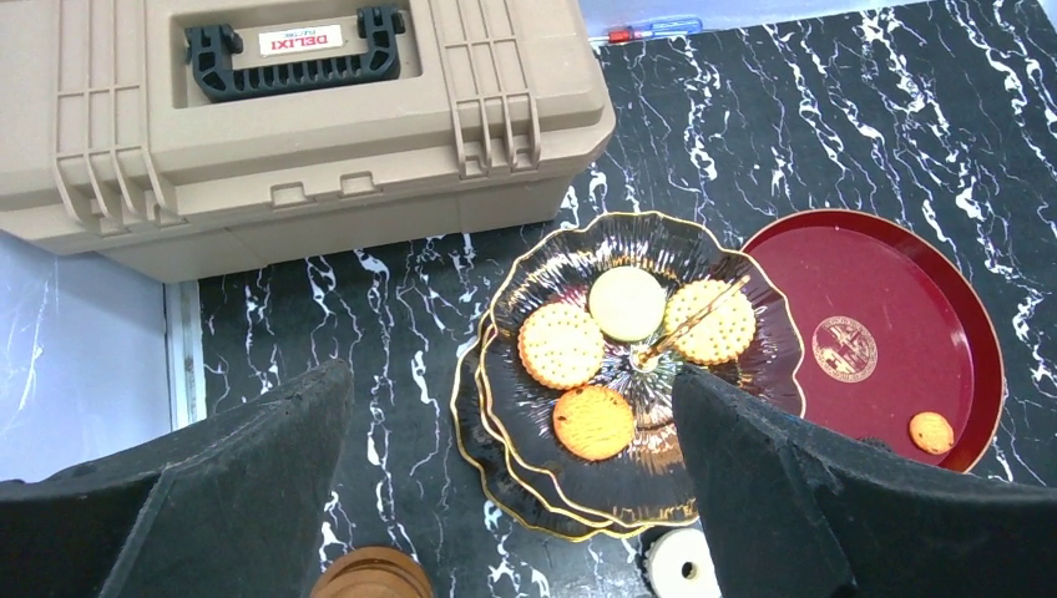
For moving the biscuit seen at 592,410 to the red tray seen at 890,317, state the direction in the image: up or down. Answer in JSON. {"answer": "up"}
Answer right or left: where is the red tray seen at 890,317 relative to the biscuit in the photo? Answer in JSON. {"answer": "right"}
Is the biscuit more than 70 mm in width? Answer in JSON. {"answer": false}
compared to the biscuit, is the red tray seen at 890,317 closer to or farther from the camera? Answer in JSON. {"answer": "farther"}
